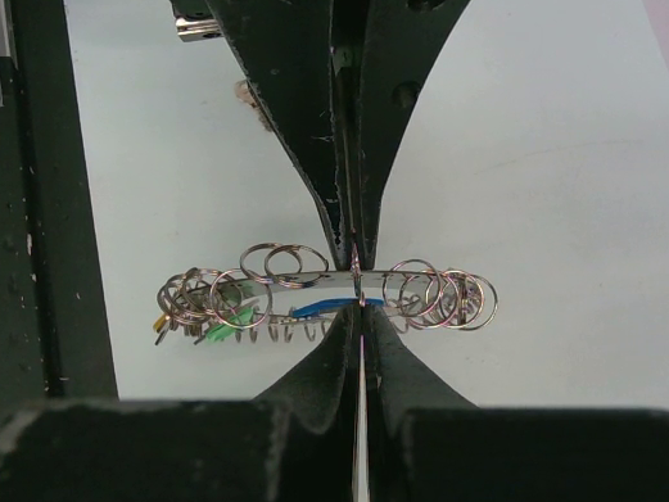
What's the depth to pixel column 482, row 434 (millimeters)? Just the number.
32

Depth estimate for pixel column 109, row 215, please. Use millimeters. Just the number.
394

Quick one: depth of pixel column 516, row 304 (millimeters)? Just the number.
479

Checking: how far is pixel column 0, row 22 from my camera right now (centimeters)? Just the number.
40.4

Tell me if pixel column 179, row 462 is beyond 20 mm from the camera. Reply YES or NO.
YES

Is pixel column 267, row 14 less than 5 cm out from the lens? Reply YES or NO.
NO

